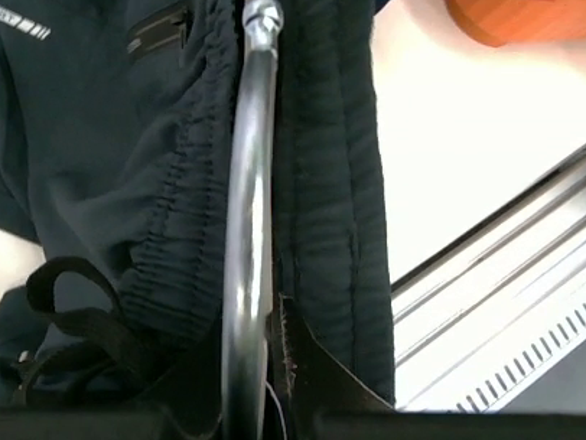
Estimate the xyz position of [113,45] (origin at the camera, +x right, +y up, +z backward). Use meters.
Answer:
(-0.139, 0.135, -0.429)

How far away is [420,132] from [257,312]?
44.3 centimetres

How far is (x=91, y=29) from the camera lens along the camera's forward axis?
43.1 centimetres

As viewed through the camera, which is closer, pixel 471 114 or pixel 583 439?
pixel 583 439

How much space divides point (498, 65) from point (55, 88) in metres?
0.394

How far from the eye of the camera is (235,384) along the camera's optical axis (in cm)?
8.2

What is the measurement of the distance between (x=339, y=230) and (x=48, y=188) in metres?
0.298

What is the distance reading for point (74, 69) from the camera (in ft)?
1.393

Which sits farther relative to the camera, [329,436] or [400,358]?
[400,358]

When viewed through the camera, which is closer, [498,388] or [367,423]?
[367,423]

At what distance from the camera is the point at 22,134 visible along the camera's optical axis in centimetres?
40.9

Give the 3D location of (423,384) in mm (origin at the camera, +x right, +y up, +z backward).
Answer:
(108, -136, -467)

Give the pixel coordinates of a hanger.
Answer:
[246,238]

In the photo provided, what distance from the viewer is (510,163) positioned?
52.3 centimetres

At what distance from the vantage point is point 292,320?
115mm

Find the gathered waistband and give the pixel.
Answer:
(176, 209)

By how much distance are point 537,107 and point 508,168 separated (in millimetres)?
71

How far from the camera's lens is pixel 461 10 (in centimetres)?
51.6

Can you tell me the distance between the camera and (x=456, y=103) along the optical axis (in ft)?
1.703
